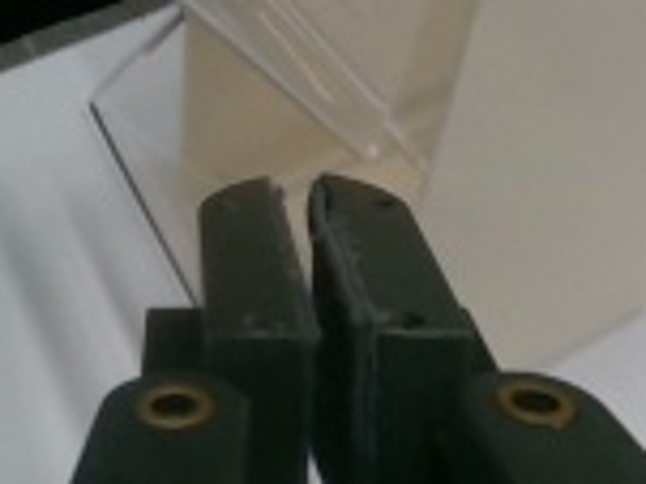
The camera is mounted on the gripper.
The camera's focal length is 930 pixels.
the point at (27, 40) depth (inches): 48.6
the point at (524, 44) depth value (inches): 8.1
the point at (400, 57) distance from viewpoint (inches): 9.5
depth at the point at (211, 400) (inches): 2.9
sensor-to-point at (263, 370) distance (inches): 3.2
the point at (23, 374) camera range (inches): 13.4
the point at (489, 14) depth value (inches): 7.5
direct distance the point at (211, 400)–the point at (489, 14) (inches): 5.5
